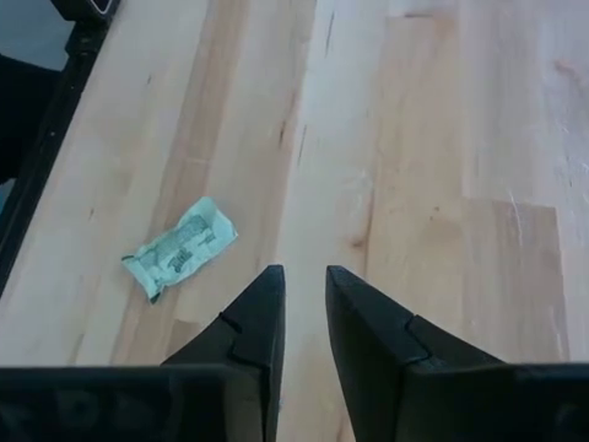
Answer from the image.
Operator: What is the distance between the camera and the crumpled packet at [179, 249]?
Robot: 19.6 centimeters.
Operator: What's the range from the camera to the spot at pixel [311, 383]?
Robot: 17.6 centimeters.
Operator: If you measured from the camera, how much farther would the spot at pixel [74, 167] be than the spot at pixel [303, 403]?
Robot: 5.3 centimeters.
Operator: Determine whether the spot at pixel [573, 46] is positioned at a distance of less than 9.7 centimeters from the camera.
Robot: No.
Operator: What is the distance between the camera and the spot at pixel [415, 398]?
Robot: 5.9 centimeters.
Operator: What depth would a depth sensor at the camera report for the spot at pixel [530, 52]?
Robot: 23.4 centimeters.
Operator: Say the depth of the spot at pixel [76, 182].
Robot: 22.2 centimeters.
